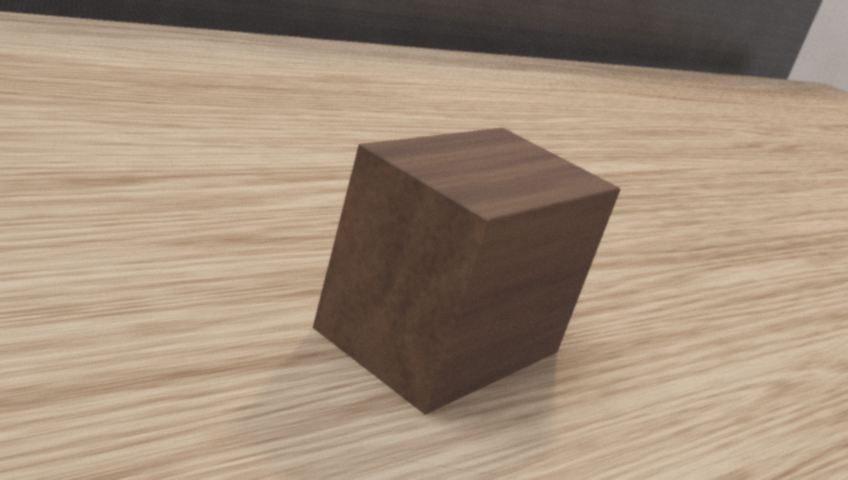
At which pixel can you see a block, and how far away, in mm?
(459, 260), 265 mm

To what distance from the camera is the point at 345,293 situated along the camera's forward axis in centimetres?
29.8

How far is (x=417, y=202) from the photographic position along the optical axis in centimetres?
27.2

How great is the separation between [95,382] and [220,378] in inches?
1.41

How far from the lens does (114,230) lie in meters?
0.34

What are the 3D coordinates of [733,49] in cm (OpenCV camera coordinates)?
(36.8, -22.7, 108.4)

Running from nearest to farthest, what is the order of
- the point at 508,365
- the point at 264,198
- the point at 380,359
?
the point at 380,359 < the point at 508,365 < the point at 264,198

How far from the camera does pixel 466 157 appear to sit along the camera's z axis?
0.30m

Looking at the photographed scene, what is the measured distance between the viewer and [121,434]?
0.24 metres

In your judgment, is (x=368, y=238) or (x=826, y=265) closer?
(x=368, y=238)

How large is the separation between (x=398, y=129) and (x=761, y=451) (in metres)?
0.28

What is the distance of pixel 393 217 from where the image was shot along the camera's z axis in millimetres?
279

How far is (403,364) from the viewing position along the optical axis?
11.28 inches

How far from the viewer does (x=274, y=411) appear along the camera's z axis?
10.49 inches

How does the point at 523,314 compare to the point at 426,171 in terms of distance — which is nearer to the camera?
the point at 426,171

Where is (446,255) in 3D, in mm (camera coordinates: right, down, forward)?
(7, 5, 268)

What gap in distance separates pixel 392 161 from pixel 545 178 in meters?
0.06

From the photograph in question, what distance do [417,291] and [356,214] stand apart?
33 millimetres
